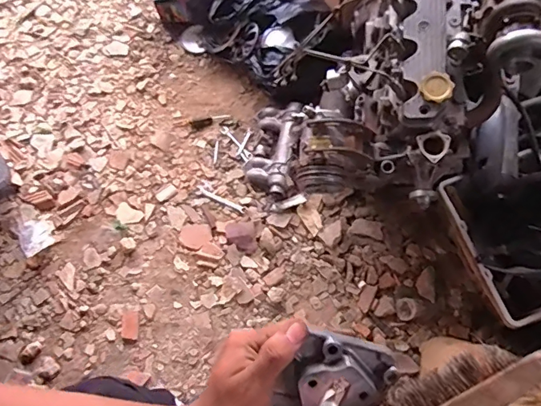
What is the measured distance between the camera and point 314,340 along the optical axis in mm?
359

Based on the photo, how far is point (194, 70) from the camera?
1.780 meters

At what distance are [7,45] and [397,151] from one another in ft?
5.183

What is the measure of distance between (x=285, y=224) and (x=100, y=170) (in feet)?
2.242

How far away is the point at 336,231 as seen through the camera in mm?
1539

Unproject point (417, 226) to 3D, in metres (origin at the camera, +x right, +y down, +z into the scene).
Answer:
(0.507, 0.080, 1.552)

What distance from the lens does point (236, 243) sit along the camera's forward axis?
1523 millimetres

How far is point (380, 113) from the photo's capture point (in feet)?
3.857

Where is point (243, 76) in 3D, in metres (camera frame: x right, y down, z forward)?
(-0.105, -0.492, 1.744)

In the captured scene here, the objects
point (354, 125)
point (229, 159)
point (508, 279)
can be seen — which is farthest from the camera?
point (229, 159)

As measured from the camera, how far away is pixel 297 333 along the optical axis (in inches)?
13.47

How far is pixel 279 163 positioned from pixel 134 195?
1.714ft

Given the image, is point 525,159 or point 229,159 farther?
point 229,159

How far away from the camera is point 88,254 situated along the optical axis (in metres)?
1.484

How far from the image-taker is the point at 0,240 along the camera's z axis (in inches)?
58.56

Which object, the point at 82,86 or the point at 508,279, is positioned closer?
the point at 508,279

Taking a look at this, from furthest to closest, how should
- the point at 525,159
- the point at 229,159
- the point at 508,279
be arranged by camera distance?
the point at 229,159 > the point at 525,159 > the point at 508,279

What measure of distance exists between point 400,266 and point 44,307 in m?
1.166

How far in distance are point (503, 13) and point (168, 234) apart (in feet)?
3.762

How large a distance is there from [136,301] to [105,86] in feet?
2.760

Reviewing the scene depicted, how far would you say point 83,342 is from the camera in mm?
1398

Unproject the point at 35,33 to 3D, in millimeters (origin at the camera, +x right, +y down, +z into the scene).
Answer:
(-938, -674, 1792)
